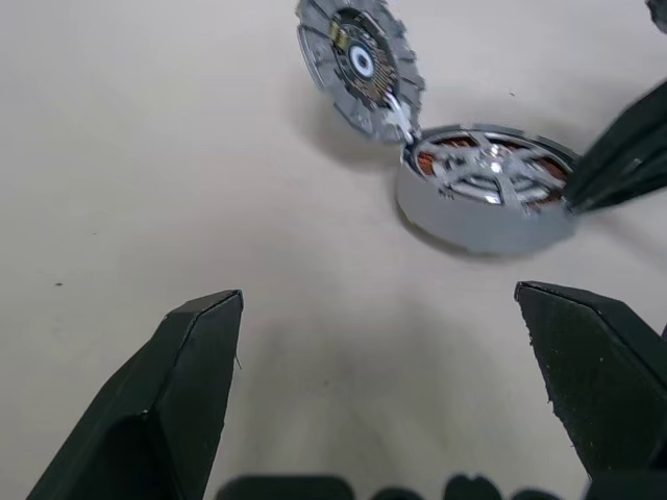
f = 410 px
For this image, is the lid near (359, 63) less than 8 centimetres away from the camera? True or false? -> false
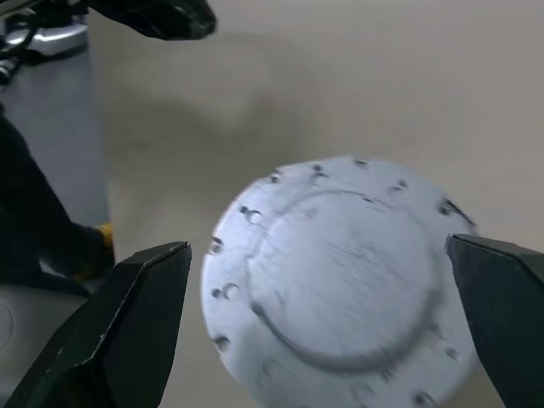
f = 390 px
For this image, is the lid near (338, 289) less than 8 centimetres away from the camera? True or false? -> false
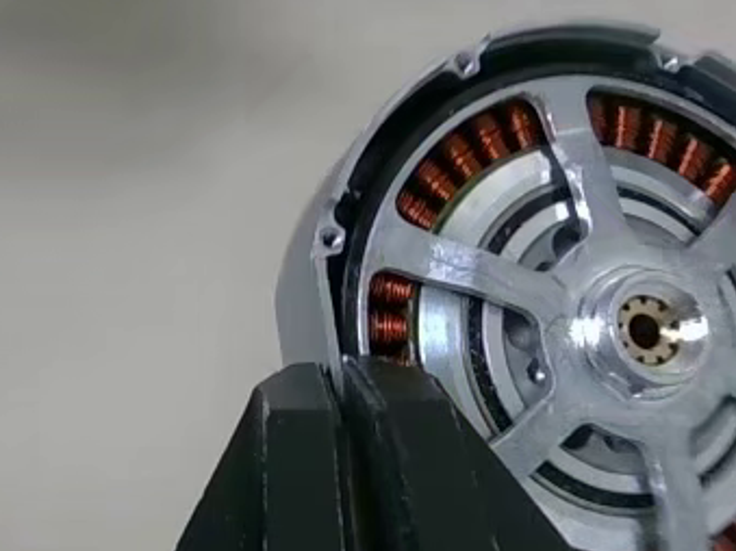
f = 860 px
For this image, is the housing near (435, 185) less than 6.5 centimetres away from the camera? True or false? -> false
